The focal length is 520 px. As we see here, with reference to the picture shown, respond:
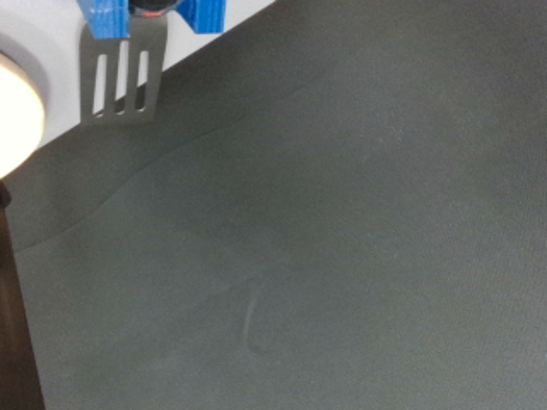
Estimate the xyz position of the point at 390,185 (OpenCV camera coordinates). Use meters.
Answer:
(0.079, -0.013, 0.377)

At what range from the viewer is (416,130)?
0.384 metres

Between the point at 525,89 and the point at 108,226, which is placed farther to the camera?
the point at 108,226

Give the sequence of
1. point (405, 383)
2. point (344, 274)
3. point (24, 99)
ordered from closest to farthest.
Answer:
point (24, 99), point (405, 383), point (344, 274)

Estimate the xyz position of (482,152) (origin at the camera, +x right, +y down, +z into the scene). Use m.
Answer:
(0.139, -0.034, 0.363)

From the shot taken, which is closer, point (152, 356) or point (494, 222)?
point (494, 222)

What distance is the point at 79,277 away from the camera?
17.60 inches

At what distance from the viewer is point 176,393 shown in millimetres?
379

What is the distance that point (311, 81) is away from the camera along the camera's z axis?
0.431m

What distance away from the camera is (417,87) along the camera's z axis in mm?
395

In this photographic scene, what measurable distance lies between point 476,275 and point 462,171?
0.239 ft

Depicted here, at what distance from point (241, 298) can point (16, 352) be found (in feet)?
0.535

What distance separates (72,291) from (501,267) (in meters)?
0.337

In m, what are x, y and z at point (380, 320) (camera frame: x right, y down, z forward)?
(0.066, 0.079, 0.350)

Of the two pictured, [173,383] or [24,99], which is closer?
[24,99]

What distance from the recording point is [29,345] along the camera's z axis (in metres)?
0.253

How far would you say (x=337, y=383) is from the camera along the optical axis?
0.344m

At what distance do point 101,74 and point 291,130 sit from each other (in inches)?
7.16

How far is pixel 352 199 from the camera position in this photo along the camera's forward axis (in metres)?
0.384

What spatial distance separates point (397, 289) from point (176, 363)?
16.9 cm

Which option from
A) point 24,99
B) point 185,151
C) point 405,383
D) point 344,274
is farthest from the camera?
point 185,151

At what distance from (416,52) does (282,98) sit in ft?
0.363

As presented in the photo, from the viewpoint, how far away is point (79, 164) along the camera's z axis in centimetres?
48.4
